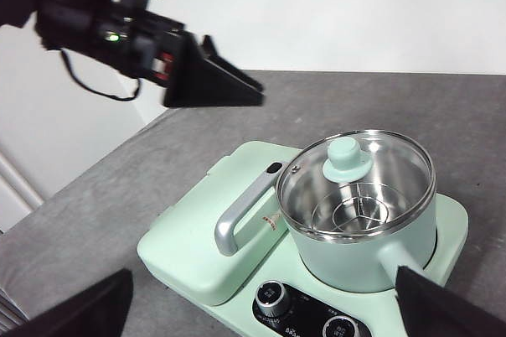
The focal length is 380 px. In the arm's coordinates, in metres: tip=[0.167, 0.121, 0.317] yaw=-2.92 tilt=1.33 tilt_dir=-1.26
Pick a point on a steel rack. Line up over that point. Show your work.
Steel rack: at (353, 210)
Where the gripper would land: below the image
Offset right in the image ≈ 0.037 m
Offset up in the image ≈ 0.233 m
Image right, in the arm's axes = (cos(yaw), sin(yaw)) = (cos(-2.92), sin(-2.92)) = (-0.976, -0.220)
Image up, in the arm's axes = (-sin(yaw), cos(yaw)) = (0.220, -0.976)
Move = offset right × image right + offset up × image up = 0.037 × (-0.976, -0.220) + 0.233 × (0.220, -0.976) = (0.015, -0.236) m
Target = tip + move = (0.167, 0.121) + (0.015, -0.236) = (0.182, -0.115) m
Length of the move = √(0.015² + (-0.236)²) = 0.236 m
Already lined up (within 0.02 m)? 0.236 ≥ 0.02, so no
